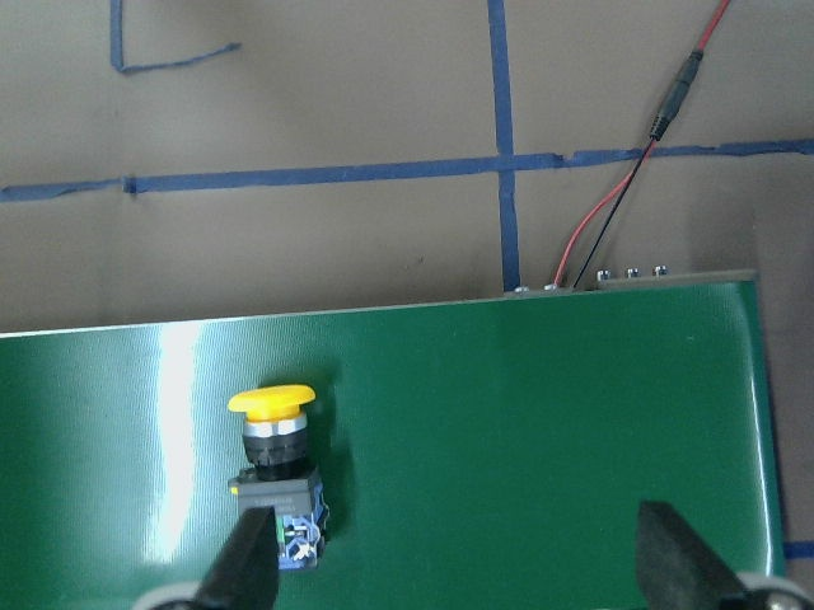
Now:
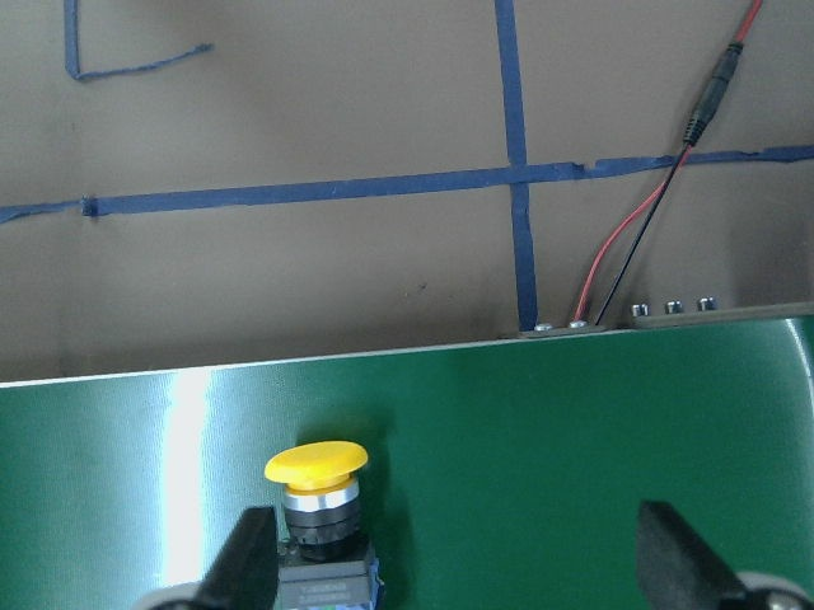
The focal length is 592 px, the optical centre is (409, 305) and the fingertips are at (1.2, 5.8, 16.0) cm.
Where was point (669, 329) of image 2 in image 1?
[628, 289]
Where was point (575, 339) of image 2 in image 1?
[545, 299]
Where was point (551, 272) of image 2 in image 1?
[532, 249]
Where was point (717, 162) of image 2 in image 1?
[679, 154]
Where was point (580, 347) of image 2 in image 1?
[549, 306]
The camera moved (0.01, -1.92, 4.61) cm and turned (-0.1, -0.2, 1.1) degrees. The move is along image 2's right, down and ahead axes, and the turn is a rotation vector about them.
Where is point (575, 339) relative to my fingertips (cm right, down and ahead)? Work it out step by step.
Same point in image 1: (545, 299)
Lens distortion: small
Without the rotation = (545, 299) rotated by (0.1, 0.2, -1.1) degrees = (547, 295)
Parallax in y = 295 - 339 = -44 px
Pixels from centre = 295 - 305 = -10 px
Depth = (focal length × move down - pixels from centre × move ahead) / parallax = (592 × (-1.92) - (-10) × 4.61) / (-44) = (-1136.64 - (-46.1)) / (-44) = -1090.54 / (-44) = 24.8 cm
Right of the camera = (x - centre x) × depth / focal length = (575 - 409) × 24.8 / 592 = 7.0 cm
Down from the camera = (y - centre y) × depth / focal length = (339 - 305) × 24.8 / 592 = 1.4 cm
Offset = (right, down, depth) - fingertips = (7.0, 1.4, 24.8) - (1.2, 5.8, 16.0) = (5.8, -4.4, 8.8) cm
Between the fingers? no
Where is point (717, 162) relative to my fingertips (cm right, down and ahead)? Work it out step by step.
Same point in image 1: (679, 154)
Lens distortion: small
Without the rotation = (679, 154) rotated by (0.1, 0.2, -1.1) degrees = (679, 147)
Parallax in x = 679 - 717 = -38 px
Pixels from centre = 679 - 409 = 270 px
Depth = (focal length × move right - pixels from centre × move ahead) / parallax = (592 × 0.01 - 270 × 4.61) / (-38) = (5.92 - 1244.7) / (-38) = -1238.78 / (-38) = 32.6 cm
Right of the camera = (x - centre x) × depth / focal length = (717 - 409) × 32.6 / 592 = 17.0 cm
Down from the camera = (y - centre y) × depth / focal length = (162 - 305) × 32.6 / 592 = -7.9 cm
Offset = (right, down, depth) - fingertips = (17.0, -7.9, 32.6) - (1.2, 5.8, 16.0) = (15.8, -13.7, 16.6) cm
Between the fingers? no
